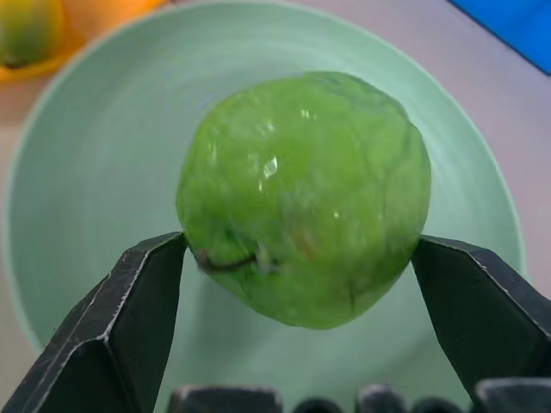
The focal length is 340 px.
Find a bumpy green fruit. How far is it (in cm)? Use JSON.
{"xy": [305, 185], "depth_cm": 7.3}
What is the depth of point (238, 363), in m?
0.114
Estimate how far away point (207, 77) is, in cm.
15.3
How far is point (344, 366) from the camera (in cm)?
12.2
